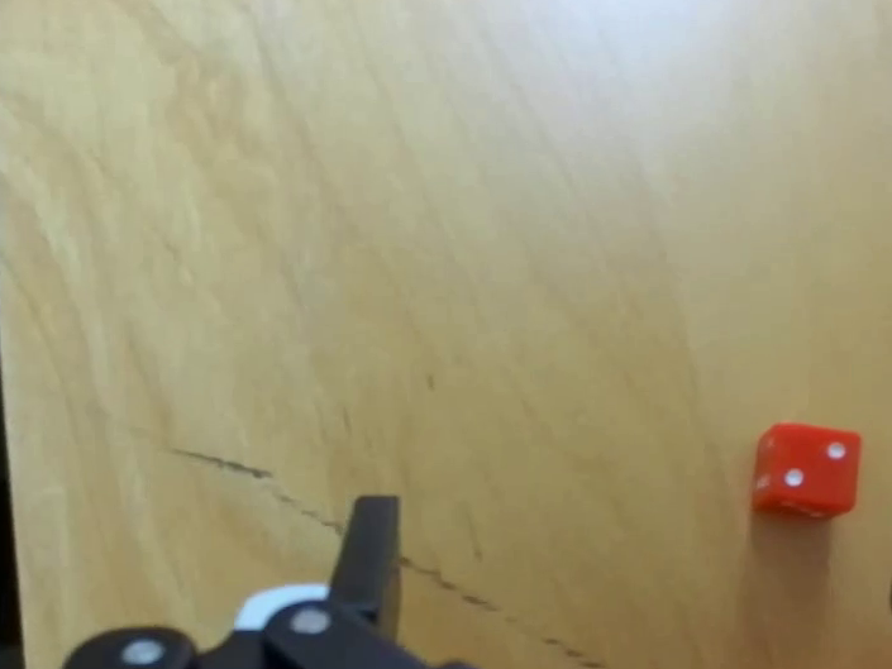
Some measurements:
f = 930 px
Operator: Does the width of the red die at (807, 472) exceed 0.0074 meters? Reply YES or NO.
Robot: YES
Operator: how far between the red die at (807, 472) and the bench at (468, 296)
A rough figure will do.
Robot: Around 0.08 meters, point to point.
